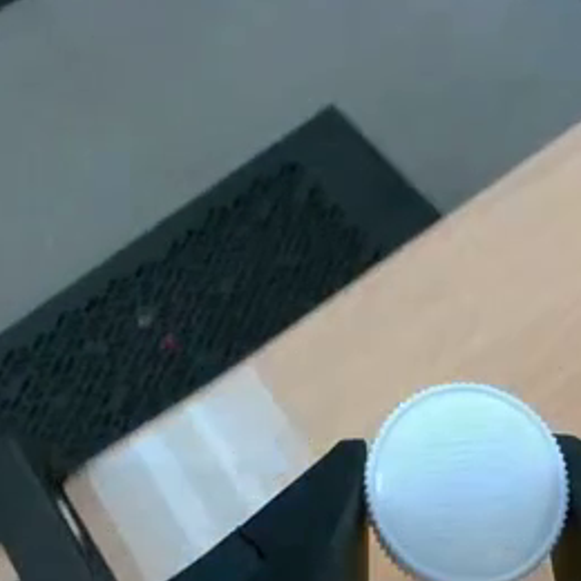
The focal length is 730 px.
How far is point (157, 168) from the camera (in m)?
1.327
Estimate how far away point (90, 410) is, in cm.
60.7
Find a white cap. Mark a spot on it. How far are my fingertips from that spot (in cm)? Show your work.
Where the fingertips would meet: pixel (454, 473), depth ≈ 11.0 cm
White cap: pixel (465, 477), depth ≈ 9.0 cm
Ahead = object depth - fingertip depth = 9.0 - 11.0 = -2.0 cm
Right of the fingertips ≈ 0.0 cm
Down from the fingertips ≈ -0.3 cm
Distance = √(ahead² + right² + down²) = √((-2.0)² + 0.0² + (-0.3)²) = 2.0 cm
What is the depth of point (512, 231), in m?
0.177
